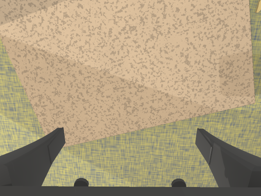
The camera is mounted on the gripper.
Q: Let me know the depth of the box @ [128, 61]. Roughly is fine. Don't use digits.
A: seven inches
Q: Ranking point [164, 42] and point [130, 151] by distance from the camera, which comes out farther?
A: point [130, 151]
Q: Where along the depth axis is point [229, 87], counting from the camera? Roughly is fine. Don't use digits.
A: eight inches
Q: How far away from the viewer does point [89, 38] sit? Roughly is fine. Don't use digits.
A: seven inches
Q: Compute the norm of the vector from the box @ [128, 61] to point [130, 151]. Roughly is fine. Don't use digits.
A: five inches
